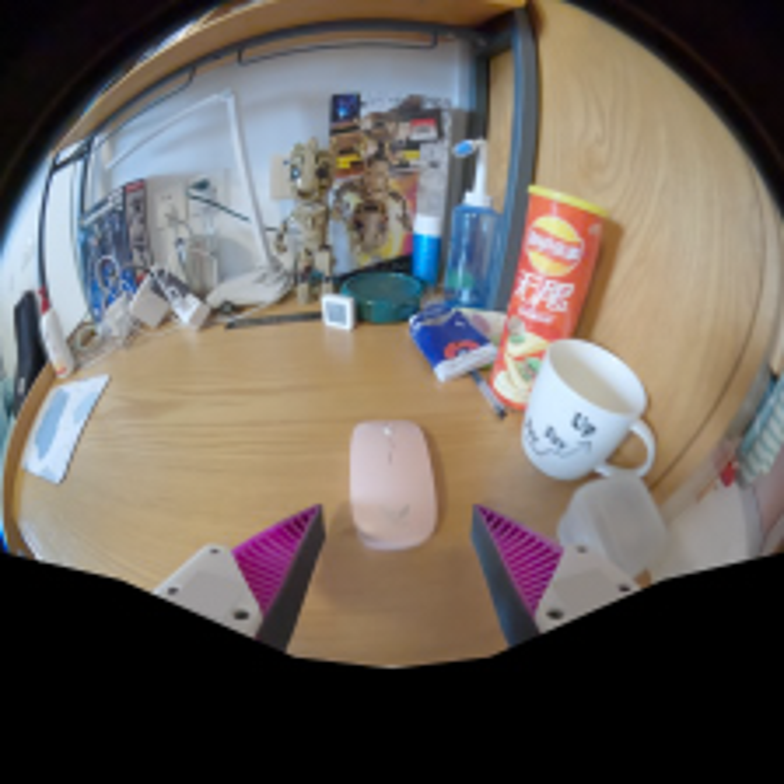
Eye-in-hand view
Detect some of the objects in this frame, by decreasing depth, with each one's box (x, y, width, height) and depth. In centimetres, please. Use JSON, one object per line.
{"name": "white desk lamp", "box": [105, 91, 189, 217], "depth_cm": 47.9}
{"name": "gold robot figurine", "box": [332, 112, 81, 140], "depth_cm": 45.2}
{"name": "translucent plastic container", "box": [186, 248, 31, 50], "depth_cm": 44.9}
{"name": "green round bowl", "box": [340, 273, 84, 49], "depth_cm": 42.4}
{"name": "blue cylindrical bottle", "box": [413, 214, 28, 73], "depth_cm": 42.4}
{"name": "small white square device", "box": [322, 294, 35, 35], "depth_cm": 39.2}
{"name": "white charger adapter", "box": [130, 273, 42, 56], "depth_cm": 39.0}
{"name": "blue cylindrical bottle", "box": [444, 140, 56, 168], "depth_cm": 37.8}
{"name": "blue tissue pack", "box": [410, 304, 87, 78], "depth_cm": 33.5}
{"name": "gold robot figurine", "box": [276, 136, 56, 168], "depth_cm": 30.8}
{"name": "pink computer mouse", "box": [350, 420, 88, 130], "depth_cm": 19.9}
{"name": "red chip canister", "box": [490, 186, 116, 224], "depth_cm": 18.2}
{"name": "white mug", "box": [522, 340, 132, 140], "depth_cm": 17.7}
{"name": "translucent plastic container", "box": [556, 472, 112, 106], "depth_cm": 15.9}

